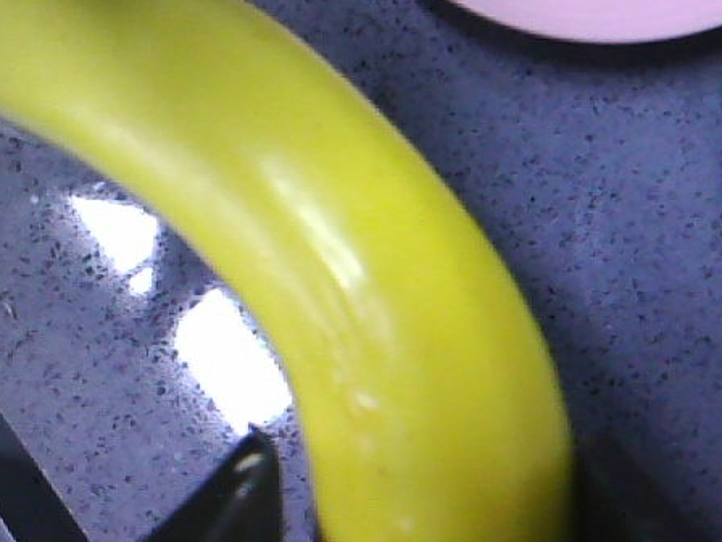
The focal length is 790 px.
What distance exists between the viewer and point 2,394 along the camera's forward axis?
25.8 centimetres

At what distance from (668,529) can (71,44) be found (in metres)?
0.098

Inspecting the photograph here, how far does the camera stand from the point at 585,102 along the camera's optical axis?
0.851 ft

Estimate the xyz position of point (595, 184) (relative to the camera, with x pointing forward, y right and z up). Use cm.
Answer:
(25.6, 7.7, 2.9)

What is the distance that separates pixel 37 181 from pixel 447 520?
0.704ft

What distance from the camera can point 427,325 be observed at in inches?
3.83

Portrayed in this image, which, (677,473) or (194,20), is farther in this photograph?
(677,473)

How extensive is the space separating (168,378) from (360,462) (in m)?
0.168

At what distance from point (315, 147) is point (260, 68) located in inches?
0.54

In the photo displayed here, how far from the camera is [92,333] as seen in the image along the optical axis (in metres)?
0.258

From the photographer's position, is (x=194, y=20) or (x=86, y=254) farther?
(x=86, y=254)

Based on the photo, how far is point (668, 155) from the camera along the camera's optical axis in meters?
0.256

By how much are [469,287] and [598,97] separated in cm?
18.2

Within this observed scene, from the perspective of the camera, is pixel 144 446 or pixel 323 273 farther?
pixel 144 446

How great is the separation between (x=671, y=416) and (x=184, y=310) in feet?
0.521

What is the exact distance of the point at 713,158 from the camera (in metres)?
0.255

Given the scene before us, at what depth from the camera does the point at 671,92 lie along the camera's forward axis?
0.847 feet

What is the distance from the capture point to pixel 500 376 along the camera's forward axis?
0.319 feet

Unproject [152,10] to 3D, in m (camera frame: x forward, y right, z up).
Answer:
(0.112, -0.028, 0.036)

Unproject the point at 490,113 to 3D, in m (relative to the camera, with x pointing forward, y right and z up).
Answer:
(0.261, 0.043, 0.052)

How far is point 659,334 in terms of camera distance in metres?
0.248
